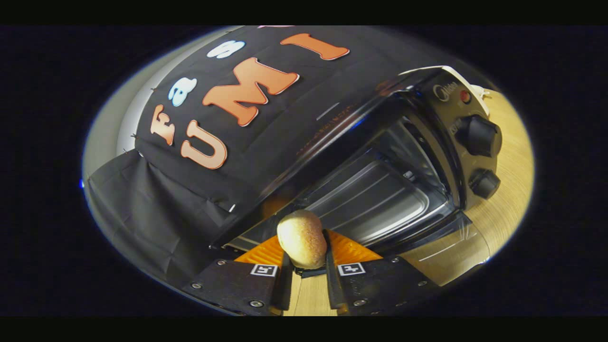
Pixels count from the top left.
> camera to the spot at <257, 69> distance pls
It's about 490 millimetres away.
> Camera distance of the spot at <389, 177>?
That's 222 millimetres.
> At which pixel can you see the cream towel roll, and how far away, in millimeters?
I don't see the cream towel roll anywhere in the frame.
> Need to know if the spot at <310, 291> is further from the camera than the black toaster oven seen at <427, 137>. Write 1 for yes and 0 for no.
1
> Which of the spot at <189, 102> and the small round bread roll is the camera farther from?
That would be the spot at <189, 102>.
